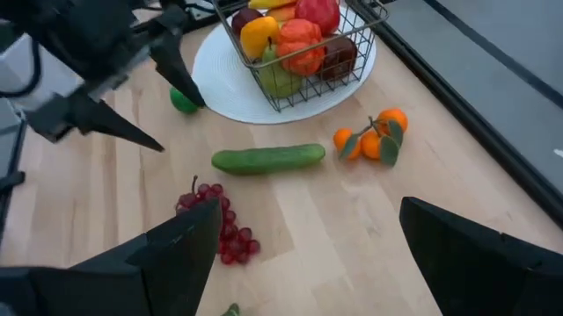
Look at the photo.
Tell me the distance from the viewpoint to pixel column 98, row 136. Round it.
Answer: Approx. 52 cm.
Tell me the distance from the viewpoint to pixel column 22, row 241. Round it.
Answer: Approx. 43 cm.
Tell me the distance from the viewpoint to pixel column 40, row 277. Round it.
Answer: Approx. 4 cm.
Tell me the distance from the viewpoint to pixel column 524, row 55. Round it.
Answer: Approx. 157 cm.
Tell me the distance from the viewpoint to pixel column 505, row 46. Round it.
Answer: Approx. 163 cm.
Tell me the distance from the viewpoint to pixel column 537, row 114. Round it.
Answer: Approx. 137 cm.
